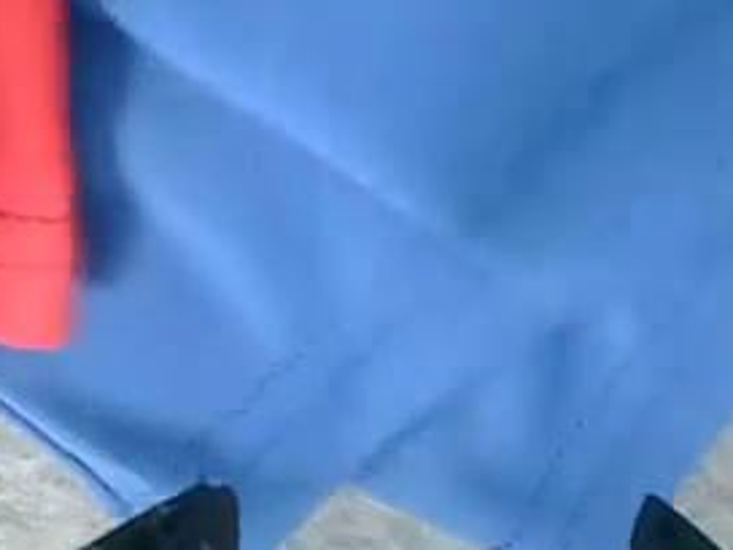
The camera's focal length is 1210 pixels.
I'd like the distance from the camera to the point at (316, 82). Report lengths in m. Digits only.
0.142
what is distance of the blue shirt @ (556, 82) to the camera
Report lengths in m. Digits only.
0.141
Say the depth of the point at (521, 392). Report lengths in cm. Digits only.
16.8
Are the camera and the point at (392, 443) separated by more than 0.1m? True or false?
true
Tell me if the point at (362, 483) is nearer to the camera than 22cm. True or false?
true
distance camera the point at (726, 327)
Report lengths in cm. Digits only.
15.9
